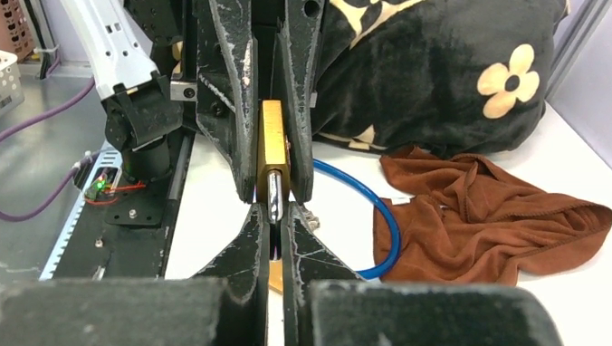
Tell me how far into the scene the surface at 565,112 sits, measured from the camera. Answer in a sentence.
The distance from the camera to the surface at 565,112 is 0.825 m.

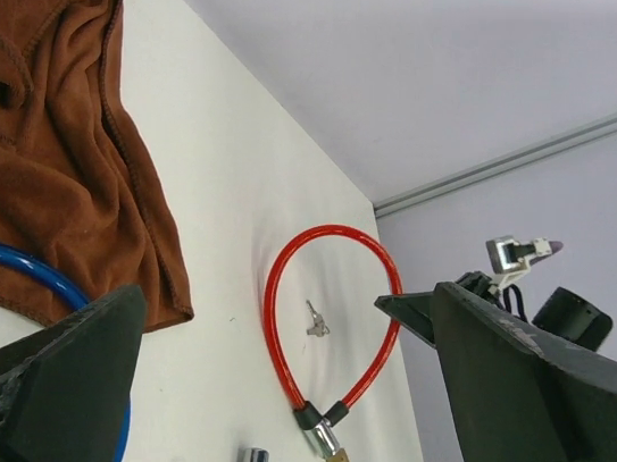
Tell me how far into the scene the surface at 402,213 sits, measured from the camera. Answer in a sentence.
The distance from the camera to the surface at 402,213 is 1.098 m.

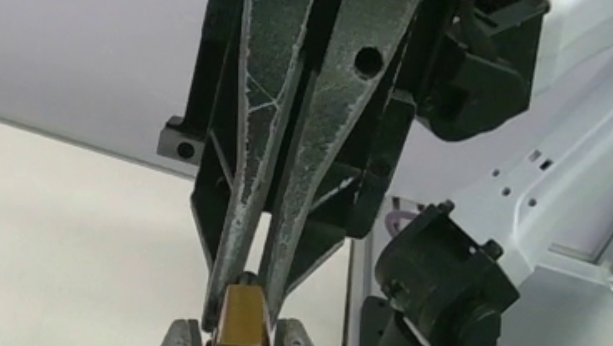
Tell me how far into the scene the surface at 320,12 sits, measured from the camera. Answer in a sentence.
The distance from the camera to the surface at 320,12 is 0.203 m.

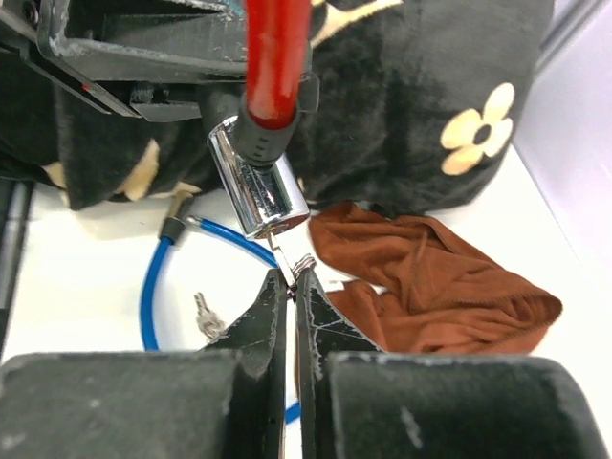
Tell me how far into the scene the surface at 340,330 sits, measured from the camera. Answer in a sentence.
The distance from the camera to the surface at 340,330 is 0.090 m.

